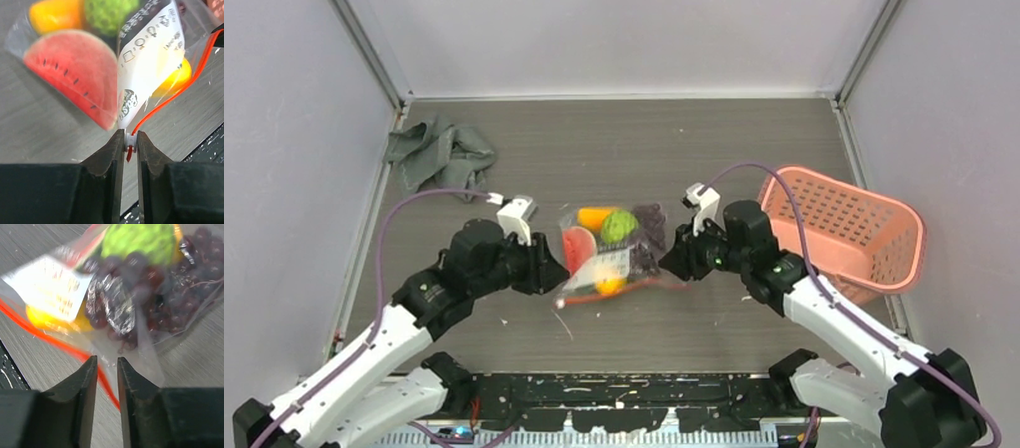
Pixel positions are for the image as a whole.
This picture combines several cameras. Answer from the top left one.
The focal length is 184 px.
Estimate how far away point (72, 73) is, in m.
0.212
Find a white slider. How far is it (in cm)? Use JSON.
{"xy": [130, 138], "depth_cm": 13.9}
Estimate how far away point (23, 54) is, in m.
0.264
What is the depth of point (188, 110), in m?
0.384
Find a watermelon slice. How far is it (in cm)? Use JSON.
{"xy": [71, 70], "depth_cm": 21.2}
